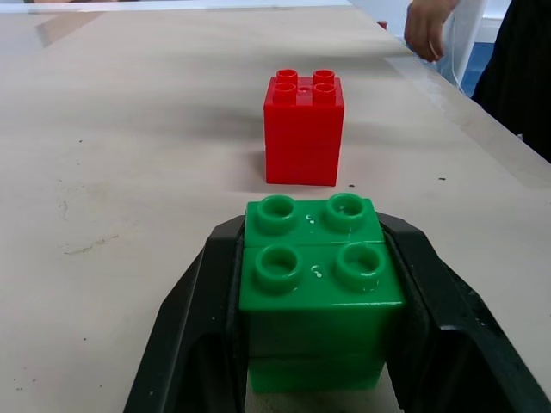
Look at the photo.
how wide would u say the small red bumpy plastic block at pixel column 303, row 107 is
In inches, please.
1.3 in
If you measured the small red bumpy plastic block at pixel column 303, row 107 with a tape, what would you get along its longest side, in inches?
1.9 in
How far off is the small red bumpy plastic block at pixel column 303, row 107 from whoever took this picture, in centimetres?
13.6 cm
